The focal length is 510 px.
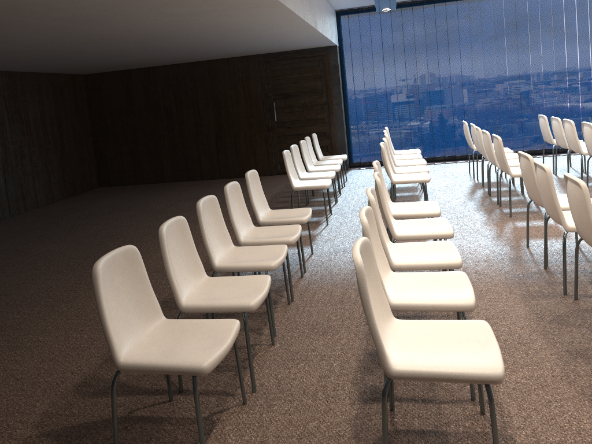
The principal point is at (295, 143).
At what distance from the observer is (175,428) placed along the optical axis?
245 cm

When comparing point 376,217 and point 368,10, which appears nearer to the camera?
point 376,217

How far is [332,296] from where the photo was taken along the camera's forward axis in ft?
12.7

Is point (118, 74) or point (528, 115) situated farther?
point (118, 74)

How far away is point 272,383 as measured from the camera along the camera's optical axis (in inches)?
109

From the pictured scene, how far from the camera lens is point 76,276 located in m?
4.98

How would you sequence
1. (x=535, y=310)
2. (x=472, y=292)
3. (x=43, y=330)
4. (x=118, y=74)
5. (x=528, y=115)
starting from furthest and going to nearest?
1. (x=118, y=74)
2. (x=528, y=115)
3. (x=43, y=330)
4. (x=535, y=310)
5. (x=472, y=292)

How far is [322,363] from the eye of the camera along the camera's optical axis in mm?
2916

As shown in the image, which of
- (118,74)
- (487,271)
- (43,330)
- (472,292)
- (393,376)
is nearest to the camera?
(393,376)

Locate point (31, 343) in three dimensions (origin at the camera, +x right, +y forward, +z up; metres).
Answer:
(-1.86, 3.56, -1.40)

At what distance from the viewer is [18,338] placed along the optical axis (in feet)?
12.0

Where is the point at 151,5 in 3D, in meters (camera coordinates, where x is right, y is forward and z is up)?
(-1.28, 4.47, 1.22)

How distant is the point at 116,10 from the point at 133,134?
6579mm

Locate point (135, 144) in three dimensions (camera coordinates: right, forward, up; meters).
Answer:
(-3.42, 10.81, -0.02)

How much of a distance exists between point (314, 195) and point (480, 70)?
4252 millimetres

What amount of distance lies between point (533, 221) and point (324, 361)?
3.38 m

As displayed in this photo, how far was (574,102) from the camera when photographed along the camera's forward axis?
30.6 ft

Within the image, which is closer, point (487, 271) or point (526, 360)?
point (526, 360)

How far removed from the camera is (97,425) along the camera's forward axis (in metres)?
2.54

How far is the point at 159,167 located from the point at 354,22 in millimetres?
5040

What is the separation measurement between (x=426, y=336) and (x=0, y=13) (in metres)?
4.08

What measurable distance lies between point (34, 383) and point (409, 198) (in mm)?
5089

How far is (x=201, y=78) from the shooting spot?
10371 mm
